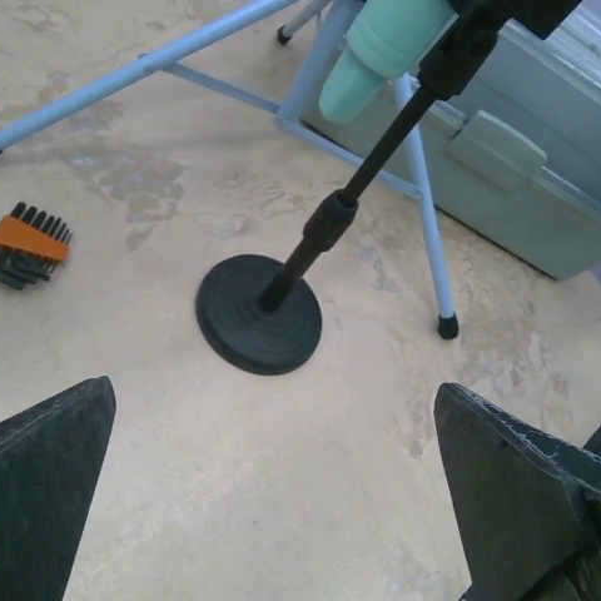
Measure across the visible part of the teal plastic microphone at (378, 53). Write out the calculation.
Actual span ~ 3.0 cm
Opposite edges: (349, 30), (403, 72)
Apparent span = sqrt((403 - 349)**2 + (72 - 30)**2) = 68 px
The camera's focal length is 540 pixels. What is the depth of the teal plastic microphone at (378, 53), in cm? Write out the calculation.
Depth = focal length * actual span / apparent span = 540 * 3.0 / 68 = 23.8 cm
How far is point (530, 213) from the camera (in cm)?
60.7
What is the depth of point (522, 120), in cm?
54.2
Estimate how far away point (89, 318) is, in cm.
39.1
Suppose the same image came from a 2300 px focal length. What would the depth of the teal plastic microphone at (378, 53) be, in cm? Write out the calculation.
Depth = focal length * actual span / apparent span = 2300 * 3.0 / 68 = 101.5 cm
